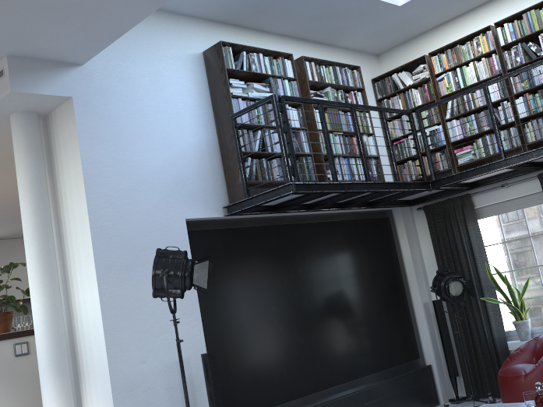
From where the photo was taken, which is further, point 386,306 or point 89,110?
point 386,306

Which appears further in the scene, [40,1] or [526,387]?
[526,387]

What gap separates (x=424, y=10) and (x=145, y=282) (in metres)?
4.57

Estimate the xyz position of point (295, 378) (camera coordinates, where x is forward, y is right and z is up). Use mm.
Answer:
(6991, 243, -1750)

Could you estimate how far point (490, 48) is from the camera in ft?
25.5

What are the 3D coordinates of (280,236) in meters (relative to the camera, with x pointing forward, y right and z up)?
(7.31, 0.10, -0.35)

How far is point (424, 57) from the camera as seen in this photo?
8441 mm

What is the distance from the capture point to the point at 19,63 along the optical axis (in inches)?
220

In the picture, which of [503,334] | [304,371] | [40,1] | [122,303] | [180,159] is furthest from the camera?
[503,334]

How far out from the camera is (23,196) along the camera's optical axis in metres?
5.87

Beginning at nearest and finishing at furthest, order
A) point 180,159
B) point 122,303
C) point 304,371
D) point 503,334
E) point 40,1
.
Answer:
point 40,1
point 122,303
point 180,159
point 304,371
point 503,334

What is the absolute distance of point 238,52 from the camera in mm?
7171

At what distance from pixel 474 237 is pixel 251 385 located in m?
3.29

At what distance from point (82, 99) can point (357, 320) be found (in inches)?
154

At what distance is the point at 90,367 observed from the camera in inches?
225

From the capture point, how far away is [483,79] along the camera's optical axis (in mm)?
7806

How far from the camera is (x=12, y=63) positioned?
5538 mm

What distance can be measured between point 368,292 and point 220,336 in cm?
228

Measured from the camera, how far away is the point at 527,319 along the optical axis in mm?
7949

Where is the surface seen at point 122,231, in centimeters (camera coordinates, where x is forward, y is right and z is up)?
(588, -126, -24)

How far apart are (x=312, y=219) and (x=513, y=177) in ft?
7.80

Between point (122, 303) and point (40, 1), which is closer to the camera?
point (40, 1)

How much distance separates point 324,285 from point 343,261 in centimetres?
47
